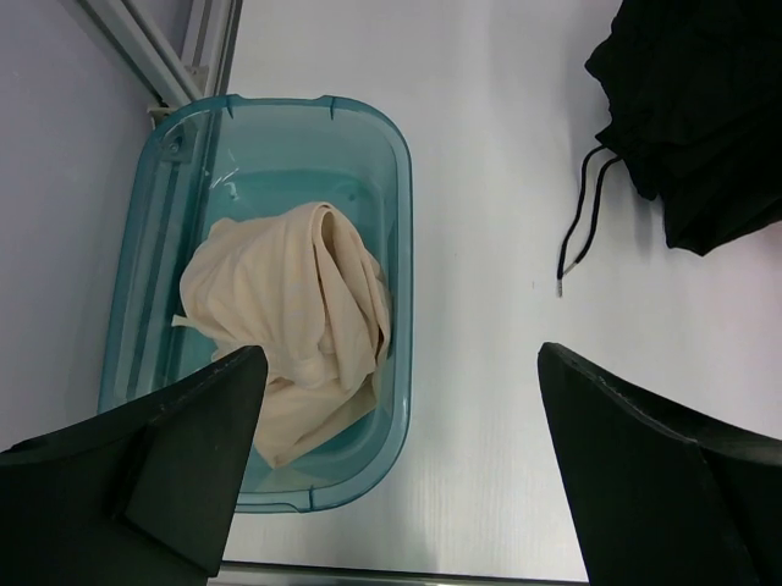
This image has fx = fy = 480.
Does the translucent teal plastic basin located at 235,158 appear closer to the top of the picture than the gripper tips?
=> Yes.
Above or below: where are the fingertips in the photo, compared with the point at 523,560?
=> Above.
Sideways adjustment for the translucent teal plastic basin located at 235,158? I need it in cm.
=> 18.2 cm left.
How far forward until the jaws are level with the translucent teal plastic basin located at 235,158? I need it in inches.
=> 14.5 in.
